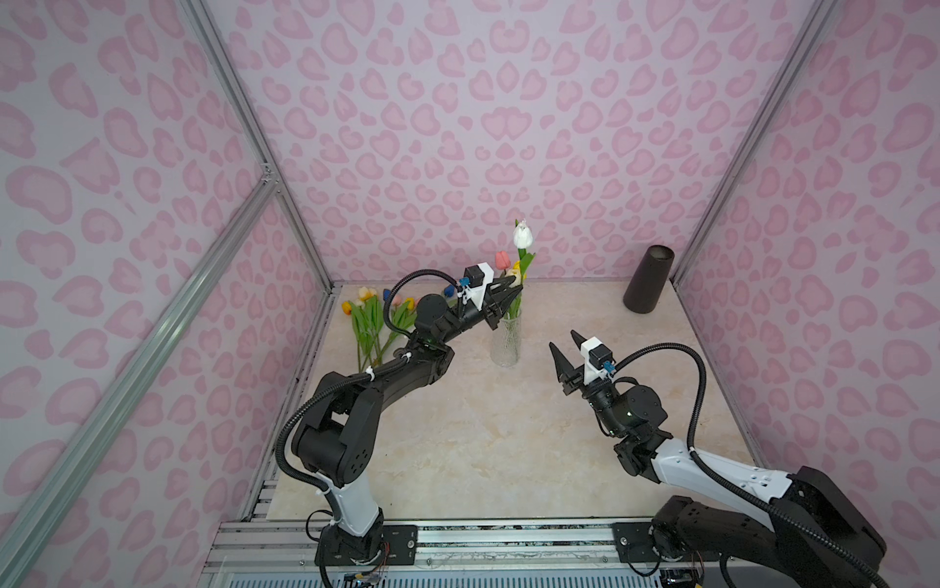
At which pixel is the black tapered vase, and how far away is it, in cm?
(652, 270), 103.4 cm
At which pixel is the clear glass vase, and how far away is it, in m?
(505, 348), 1.012 m
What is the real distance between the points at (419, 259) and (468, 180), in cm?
31.9
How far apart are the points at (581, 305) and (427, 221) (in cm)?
54.8
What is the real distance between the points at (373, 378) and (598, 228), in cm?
84.8
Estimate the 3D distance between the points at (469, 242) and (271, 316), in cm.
59.0
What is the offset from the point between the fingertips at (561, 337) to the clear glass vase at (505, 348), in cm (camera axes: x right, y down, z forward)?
-9.5, 4.8, 27.2
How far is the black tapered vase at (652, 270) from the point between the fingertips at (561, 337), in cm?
46.6
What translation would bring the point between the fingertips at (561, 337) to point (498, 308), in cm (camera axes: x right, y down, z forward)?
-12.8, -5.8, -1.3
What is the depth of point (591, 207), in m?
1.064
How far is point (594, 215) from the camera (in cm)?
108.2
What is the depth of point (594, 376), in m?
0.673
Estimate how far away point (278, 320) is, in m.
0.995
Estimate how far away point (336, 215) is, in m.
1.060
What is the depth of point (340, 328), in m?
1.115
